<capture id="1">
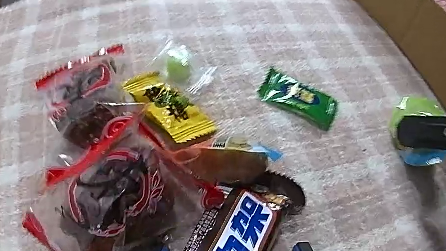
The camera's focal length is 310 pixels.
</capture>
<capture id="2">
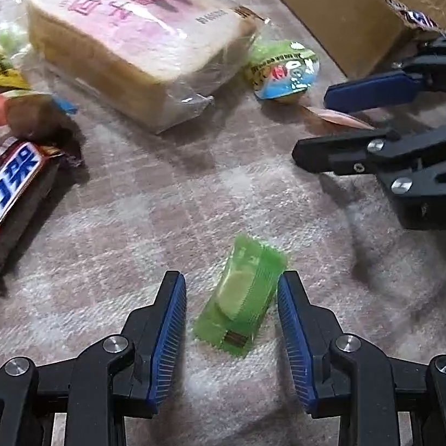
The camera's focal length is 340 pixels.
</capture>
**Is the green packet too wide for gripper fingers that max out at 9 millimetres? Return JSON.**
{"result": true}

